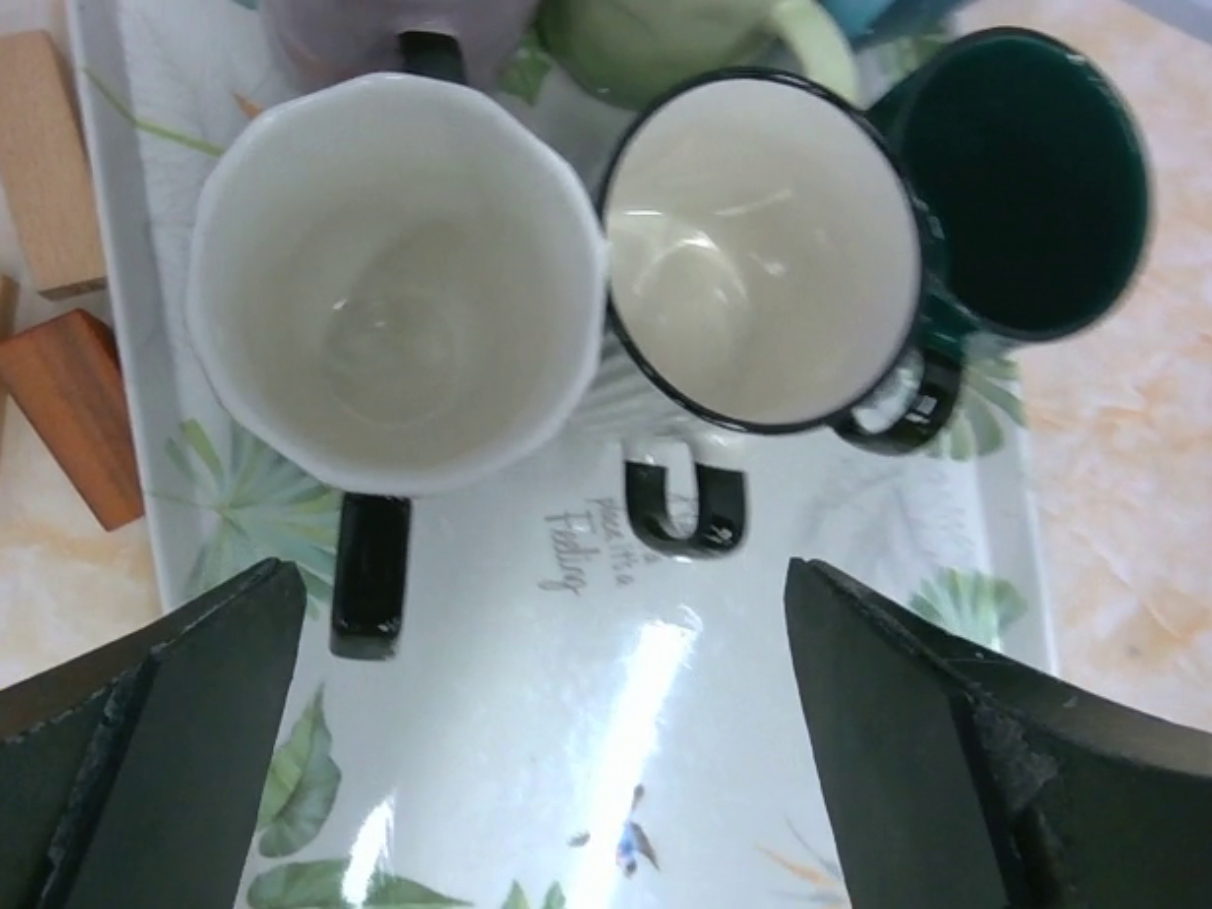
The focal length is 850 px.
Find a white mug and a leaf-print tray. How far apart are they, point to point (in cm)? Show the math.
White mug: at (762, 211), depth: about 24.1 cm
Leaf-print tray: at (542, 782), depth: about 28.9 cm
Difference in the image plane: about 19.0 cm
Depth difference = 28.9 - 24.1 = 4.8 cm
Total distance = sqrt(difference in the image plane^2 + depth difference^2) = sqrt(19.0^2 + 4.8^2) = 19.6 cm
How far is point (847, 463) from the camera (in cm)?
31.6
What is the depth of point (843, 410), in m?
0.206
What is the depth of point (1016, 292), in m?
0.259
